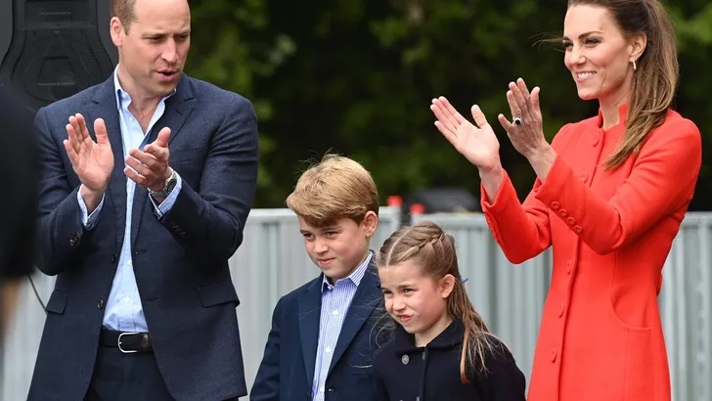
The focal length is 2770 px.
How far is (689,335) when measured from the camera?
1419cm

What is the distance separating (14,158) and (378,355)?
357 centimetres

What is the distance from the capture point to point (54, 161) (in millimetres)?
8586

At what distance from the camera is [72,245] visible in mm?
8133

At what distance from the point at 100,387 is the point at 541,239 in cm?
148

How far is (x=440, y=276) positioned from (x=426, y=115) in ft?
61.8

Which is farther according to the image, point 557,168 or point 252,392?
point 252,392

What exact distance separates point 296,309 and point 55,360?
86 cm

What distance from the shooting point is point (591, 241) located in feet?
23.4

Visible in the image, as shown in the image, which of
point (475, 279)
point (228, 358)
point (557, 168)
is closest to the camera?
point (557, 168)

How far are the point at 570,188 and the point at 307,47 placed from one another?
21038 mm

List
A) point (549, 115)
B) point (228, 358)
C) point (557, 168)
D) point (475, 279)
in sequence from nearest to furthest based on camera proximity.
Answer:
point (557, 168) → point (228, 358) → point (475, 279) → point (549, 115)

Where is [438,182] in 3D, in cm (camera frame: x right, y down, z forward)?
(80, -17, 2677)

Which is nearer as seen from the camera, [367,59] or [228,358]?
[228,358]

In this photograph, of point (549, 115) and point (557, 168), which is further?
point (549, 115)

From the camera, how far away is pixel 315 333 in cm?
874

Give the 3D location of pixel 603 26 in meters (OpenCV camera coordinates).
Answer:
(0.67, -0.47, 7.51)

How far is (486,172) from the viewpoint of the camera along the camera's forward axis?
7477mm

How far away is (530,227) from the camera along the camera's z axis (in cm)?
766

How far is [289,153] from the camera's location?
27969 mm

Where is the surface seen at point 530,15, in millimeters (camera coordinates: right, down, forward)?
(1698, -1803, 26953)

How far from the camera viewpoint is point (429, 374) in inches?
321

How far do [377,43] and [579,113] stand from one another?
2.47m
